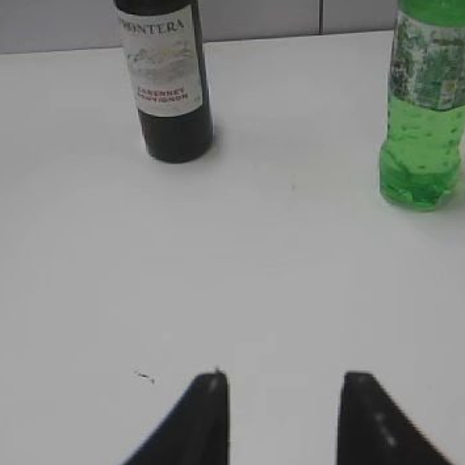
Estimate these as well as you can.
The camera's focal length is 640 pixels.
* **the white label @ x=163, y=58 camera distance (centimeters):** 48.4
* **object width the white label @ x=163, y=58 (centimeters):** 5.5
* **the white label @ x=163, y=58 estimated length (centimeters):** 8.0
